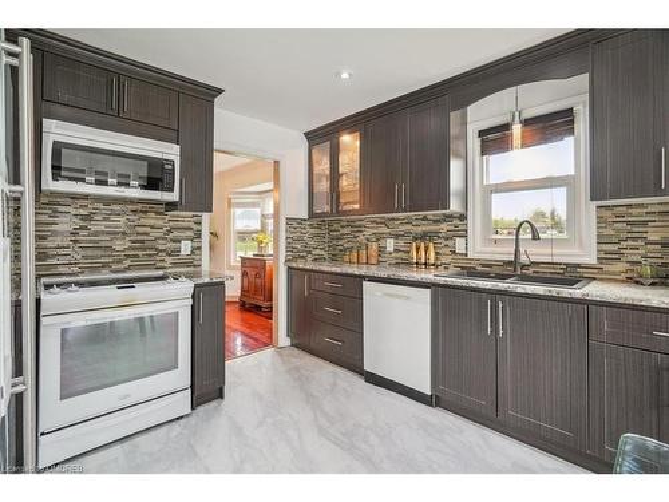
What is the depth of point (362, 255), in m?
3.734
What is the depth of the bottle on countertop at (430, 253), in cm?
316.0
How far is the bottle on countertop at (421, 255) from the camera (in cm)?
320.2
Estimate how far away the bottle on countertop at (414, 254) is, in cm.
325.8
